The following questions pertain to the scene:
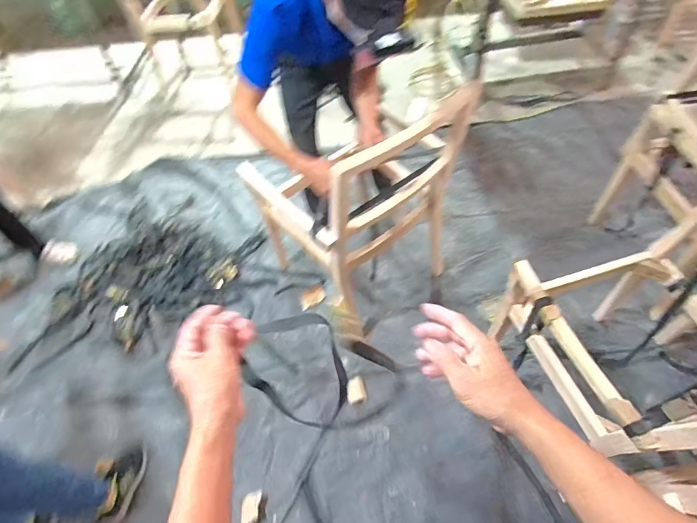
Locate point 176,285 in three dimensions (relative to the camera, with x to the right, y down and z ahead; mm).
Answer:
(-757, 108, 1820)

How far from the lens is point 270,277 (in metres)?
1.882

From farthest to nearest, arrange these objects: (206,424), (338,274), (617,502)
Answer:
(338,274) > (206,424) > (617,502)

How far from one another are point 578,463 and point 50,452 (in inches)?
65.52

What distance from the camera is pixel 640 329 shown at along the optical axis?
1.534 meters

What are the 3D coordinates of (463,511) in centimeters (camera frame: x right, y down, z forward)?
(35.7, 77.6, 126.5)

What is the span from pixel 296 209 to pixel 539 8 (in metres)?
1.592

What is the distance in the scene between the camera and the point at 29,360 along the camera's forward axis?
64.75 inches

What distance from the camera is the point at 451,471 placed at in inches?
52.50

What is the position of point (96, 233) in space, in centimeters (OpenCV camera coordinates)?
(-123.6, -13.7, 202.8)

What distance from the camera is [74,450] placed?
4.671 feet

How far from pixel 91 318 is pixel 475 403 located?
1.786m

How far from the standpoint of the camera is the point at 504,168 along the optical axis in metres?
2.160

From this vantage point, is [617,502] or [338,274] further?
[338,274]

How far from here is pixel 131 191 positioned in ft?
7.091

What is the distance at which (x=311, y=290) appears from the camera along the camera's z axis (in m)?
1.785

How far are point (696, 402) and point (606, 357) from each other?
0.816 m

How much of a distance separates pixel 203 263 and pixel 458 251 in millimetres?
1172

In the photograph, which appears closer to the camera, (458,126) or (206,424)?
(206,424)

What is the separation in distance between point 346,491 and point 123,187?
181.0 cm

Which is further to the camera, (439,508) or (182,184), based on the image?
(182,184)

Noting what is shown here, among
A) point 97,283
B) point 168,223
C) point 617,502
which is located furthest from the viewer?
point 168,223

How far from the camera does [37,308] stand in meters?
1.853
